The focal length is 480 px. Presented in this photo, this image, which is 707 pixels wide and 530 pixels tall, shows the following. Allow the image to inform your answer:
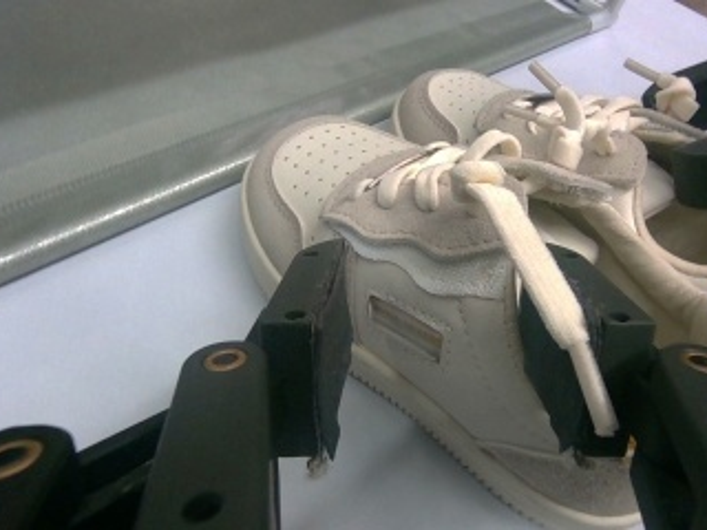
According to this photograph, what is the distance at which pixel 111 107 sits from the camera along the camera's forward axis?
212 mm

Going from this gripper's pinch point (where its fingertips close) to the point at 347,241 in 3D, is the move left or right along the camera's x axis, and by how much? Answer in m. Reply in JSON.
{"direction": "left", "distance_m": 0.020}

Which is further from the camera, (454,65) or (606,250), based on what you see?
(454,65)

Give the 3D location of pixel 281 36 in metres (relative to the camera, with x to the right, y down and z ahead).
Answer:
(-0.038, -0.123, 0.262)

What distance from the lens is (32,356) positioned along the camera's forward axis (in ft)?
0.487

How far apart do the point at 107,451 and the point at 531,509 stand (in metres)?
0.088

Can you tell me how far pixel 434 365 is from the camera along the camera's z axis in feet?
0.324

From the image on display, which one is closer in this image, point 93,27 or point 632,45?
point 93,27

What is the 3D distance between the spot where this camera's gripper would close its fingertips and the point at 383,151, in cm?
6.1

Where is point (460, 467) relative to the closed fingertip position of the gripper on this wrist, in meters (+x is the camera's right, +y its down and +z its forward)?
(0.013, 0.052, 0.027)

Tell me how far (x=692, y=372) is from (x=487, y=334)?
0.034 meters

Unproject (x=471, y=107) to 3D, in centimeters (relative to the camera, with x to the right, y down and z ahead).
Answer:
(4.7, -6.2, 18.5)

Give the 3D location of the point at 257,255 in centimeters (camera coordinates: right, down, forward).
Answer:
(-2.9, -0.3, 15.2)

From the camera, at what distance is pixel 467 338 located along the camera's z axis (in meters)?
0.090

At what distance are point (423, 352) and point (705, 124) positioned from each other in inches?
5.99

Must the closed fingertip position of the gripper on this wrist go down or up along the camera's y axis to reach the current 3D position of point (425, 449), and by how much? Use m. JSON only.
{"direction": "down", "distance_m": 0.047}

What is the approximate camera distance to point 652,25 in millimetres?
335

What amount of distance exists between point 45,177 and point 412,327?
0.518ft

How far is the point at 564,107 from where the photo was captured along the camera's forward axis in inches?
4.74

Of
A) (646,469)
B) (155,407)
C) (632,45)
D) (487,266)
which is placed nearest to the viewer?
(646,469)

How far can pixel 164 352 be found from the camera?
153mm

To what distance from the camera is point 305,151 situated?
0.518 feet

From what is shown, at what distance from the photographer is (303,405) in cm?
7.5

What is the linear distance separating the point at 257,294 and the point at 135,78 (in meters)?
0.129

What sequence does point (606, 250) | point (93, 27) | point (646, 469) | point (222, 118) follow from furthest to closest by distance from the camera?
point (93, 27) → point (222, 118) → point (606, 250) → point (646, 469)

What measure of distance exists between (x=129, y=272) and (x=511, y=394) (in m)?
0.134

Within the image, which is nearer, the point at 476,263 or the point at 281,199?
the point at 476,263
